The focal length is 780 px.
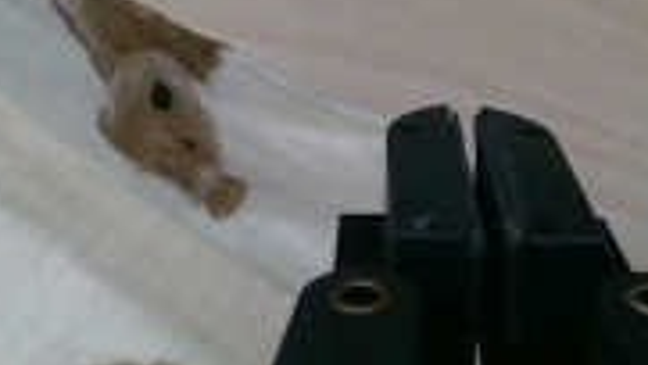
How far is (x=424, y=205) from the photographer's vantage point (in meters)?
0.08

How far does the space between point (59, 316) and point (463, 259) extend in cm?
13.8

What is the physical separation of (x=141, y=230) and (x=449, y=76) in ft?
0.30

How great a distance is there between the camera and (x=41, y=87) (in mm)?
201

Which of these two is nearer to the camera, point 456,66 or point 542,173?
point 542,173

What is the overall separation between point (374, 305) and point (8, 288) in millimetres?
148

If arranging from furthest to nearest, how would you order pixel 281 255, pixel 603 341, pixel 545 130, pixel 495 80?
pixel 495 80, pixel 281 255, pixel 545 130, pixel 603 341

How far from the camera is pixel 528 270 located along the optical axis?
73 mm

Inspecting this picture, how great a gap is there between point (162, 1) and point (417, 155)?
0.17m

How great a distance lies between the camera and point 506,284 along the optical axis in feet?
0.25

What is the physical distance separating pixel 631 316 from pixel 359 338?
0.077 feet

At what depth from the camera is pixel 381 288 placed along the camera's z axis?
72 mm

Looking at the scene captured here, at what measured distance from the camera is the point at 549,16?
219mm

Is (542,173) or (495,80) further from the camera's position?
(495,80)

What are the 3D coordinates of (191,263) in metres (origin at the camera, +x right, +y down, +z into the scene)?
(-0.031, 0.019, 0.192)

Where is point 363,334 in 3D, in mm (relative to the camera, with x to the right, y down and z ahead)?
(3, 13, 67)

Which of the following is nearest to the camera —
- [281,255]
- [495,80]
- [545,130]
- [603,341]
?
[603,341]

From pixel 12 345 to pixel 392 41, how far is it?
0.12 m

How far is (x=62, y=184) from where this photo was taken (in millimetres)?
208

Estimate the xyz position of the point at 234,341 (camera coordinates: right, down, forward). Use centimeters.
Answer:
(-2.0, 3.5, 18.1)

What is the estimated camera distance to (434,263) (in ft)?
0.25

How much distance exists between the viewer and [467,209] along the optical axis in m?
0.08
